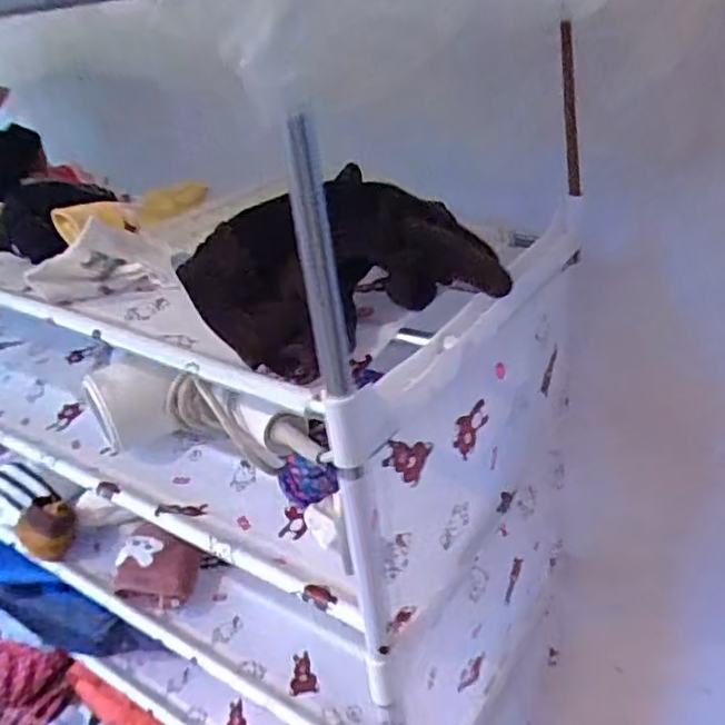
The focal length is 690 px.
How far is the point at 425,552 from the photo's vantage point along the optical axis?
0.383 m

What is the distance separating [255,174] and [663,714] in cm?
90.3

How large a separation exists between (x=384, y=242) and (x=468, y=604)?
25.6 centimetres

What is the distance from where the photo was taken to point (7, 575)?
0.801 m

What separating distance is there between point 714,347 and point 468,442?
0.946ft

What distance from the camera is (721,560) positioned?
2.018 feet

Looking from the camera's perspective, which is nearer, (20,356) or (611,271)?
(611,271)

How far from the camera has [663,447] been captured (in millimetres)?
629

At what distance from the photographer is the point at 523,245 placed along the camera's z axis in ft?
1.590

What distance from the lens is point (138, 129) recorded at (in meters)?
0.956

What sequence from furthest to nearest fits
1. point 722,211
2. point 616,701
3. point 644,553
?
point 616,701, point 644,553, point 722,211

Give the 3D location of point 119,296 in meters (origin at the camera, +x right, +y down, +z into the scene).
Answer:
(-0.166, -0.045, 0.474)

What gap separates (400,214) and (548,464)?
0.284 m

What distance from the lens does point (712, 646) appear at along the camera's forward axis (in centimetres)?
65.9

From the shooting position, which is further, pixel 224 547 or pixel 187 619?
pixel 187 619

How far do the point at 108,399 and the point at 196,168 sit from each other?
2.031 ft

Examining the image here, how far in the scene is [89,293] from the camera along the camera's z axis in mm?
473

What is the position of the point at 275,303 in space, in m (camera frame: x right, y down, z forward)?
(-0.046, -0.031, 0.366)

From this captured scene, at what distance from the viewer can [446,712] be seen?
18.65 inches

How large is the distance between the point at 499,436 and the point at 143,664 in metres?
0.581

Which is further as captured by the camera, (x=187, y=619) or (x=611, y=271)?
(x=187, y=619)

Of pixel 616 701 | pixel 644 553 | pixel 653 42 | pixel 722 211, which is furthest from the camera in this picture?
pixel 616 701

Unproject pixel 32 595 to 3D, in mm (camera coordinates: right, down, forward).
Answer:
(-387, 273, 813)
